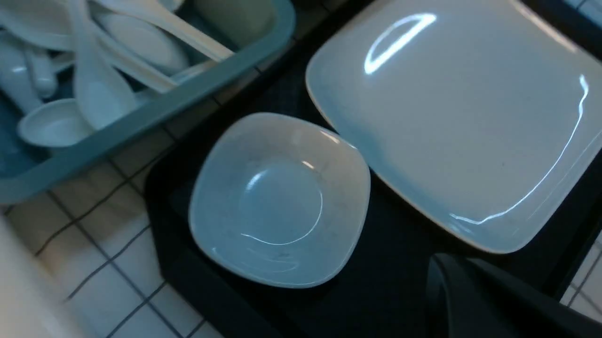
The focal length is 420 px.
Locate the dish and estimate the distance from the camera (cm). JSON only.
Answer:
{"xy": [277, 199], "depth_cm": 32.6}

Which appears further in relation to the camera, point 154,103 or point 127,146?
point 127,146

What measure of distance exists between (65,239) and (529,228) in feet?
1.131

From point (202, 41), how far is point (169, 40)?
2.8 centimetres

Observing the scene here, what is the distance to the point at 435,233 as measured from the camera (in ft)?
1.093

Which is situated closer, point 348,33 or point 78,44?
point 78,44

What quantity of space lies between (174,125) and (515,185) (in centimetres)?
28.2

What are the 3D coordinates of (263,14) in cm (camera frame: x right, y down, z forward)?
(-2.8, -11.6, 31.0)

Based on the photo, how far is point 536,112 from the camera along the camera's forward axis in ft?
1.245

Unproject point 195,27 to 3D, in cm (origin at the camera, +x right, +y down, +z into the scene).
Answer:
(-9.3, -12.7, 36.8)

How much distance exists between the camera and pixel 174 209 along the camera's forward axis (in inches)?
12.44

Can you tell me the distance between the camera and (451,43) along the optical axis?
394 mm

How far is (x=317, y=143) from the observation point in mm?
327

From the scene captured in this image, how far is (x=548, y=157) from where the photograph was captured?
0.365m

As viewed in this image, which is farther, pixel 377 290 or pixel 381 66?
pixel 381 66

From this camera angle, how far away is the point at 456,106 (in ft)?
1.225

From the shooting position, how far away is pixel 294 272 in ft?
0.984

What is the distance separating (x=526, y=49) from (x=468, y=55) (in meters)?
0.059
